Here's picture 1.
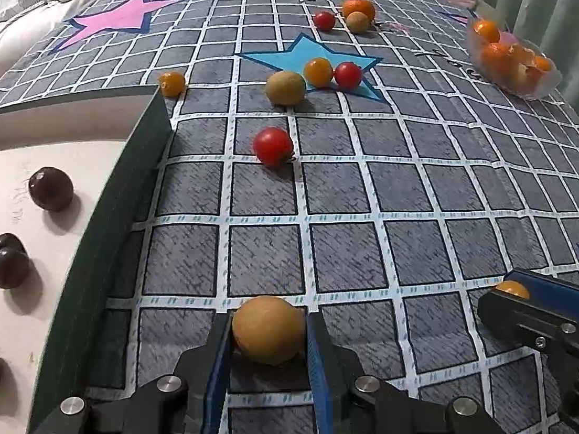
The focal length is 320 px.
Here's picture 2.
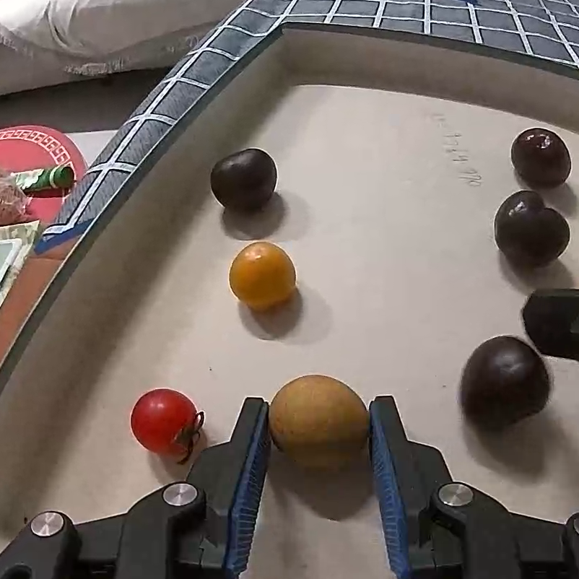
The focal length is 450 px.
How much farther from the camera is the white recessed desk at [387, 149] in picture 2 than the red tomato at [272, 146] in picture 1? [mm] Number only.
33
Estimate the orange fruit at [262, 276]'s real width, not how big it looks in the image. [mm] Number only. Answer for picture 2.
22
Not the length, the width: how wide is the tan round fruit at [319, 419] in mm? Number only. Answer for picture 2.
26
